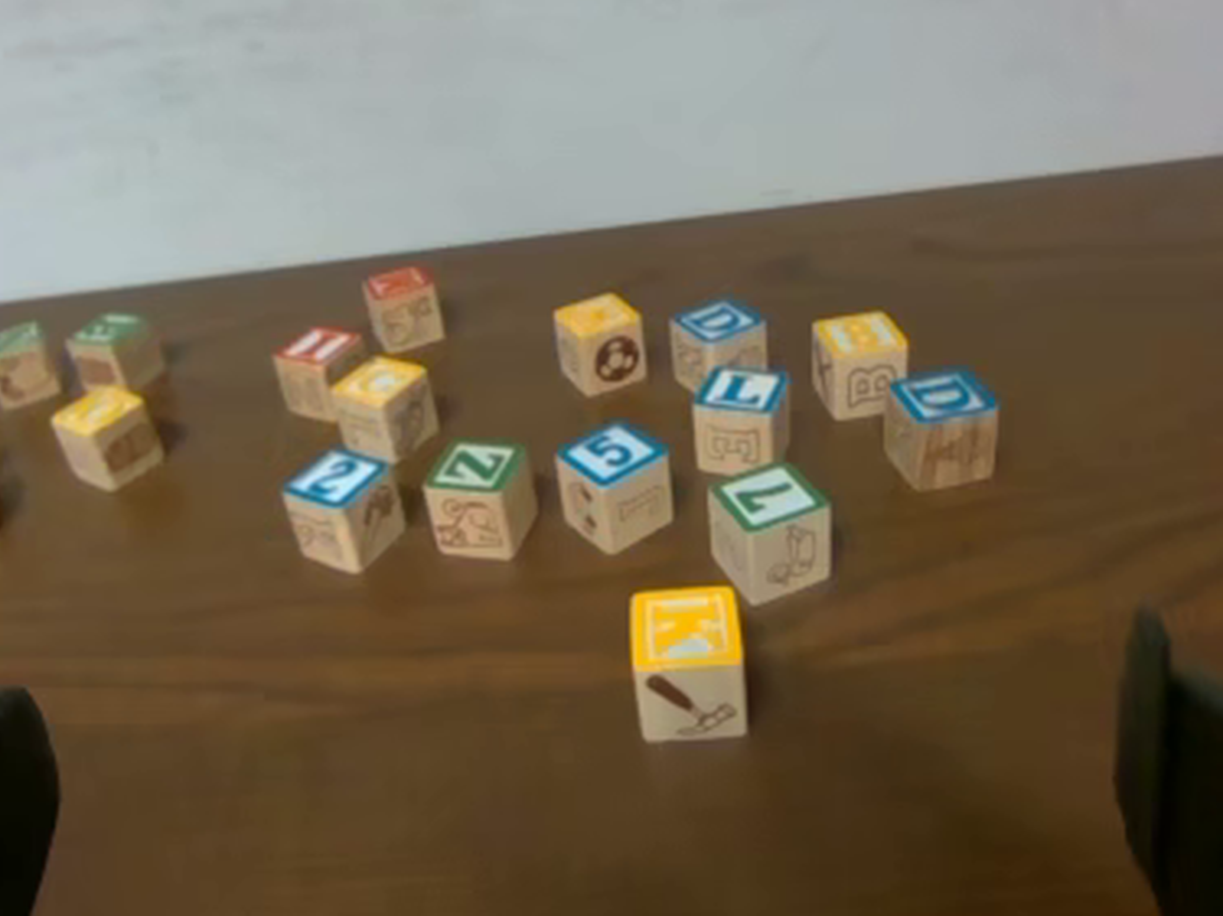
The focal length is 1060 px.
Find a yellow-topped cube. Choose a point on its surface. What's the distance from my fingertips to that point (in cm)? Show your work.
Where the fingertips would meet: at (564, 781), depth ≈ 9.5 cm
Yellow-topped cube: at (683, 620), depth ≈ 29.8 cm
Ahead = object depth - fingertip depth = 29.8 - 9.5 = 20.3 cm
Right of the fingertips ≈ 3.3 cm
Down from the fingertips ≈ 2.9 cm
Distance = √(ahead² + right² + down²) = √(20.3² + 3.3² + 2.9²) = 20.8 cm
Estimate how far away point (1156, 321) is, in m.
0.456
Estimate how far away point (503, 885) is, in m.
0.270
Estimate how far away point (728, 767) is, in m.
0.290
